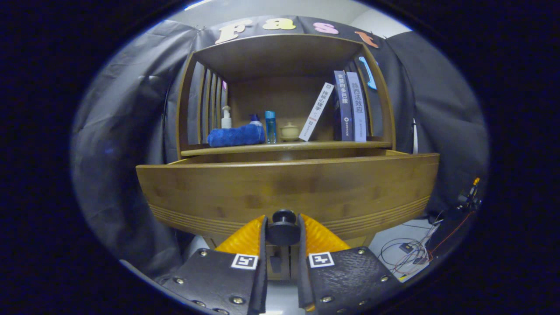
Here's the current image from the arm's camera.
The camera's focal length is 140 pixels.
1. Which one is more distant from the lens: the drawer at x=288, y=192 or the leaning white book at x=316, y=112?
the leaning white book
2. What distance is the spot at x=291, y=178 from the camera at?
approximately 161 mm
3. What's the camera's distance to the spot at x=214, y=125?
approximately 483 mm
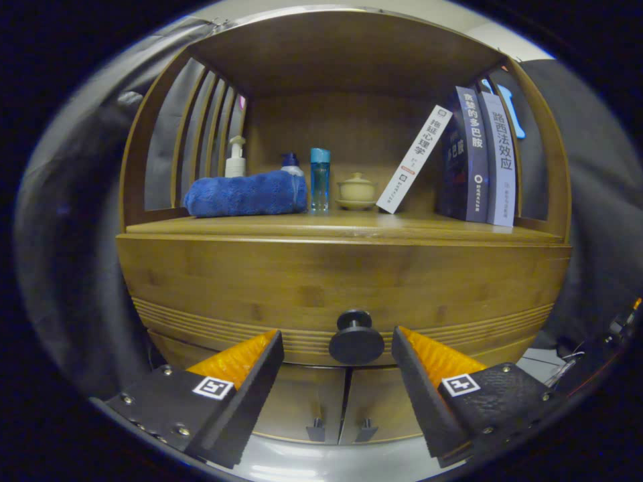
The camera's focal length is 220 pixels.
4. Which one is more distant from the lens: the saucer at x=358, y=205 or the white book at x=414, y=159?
the saucer
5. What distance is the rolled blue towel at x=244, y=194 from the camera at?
approximately 265 mm
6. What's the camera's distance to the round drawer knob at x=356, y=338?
approximately 126 mm
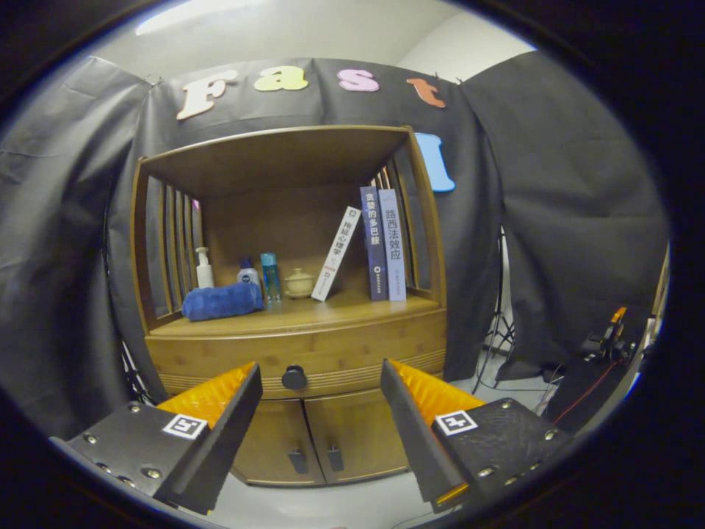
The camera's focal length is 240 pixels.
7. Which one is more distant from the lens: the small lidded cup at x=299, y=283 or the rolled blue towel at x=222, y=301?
the small lidded cup
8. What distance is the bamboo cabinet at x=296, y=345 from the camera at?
approximately 338 mm
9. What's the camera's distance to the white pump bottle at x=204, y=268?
approximately 553 mm
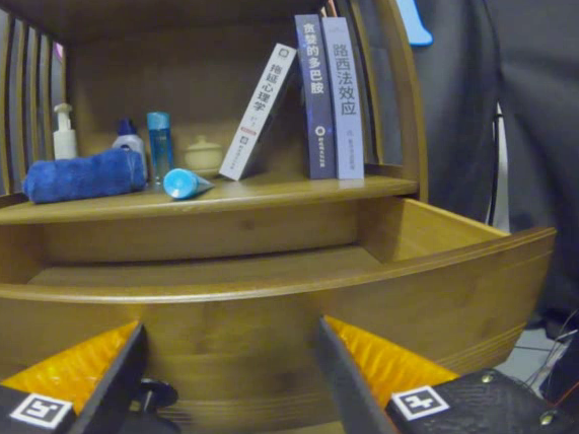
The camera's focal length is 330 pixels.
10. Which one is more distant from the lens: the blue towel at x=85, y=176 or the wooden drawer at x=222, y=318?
the blue towel
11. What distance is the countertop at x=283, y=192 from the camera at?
approximately 348 mm
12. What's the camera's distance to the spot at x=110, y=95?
approximately 572 mm
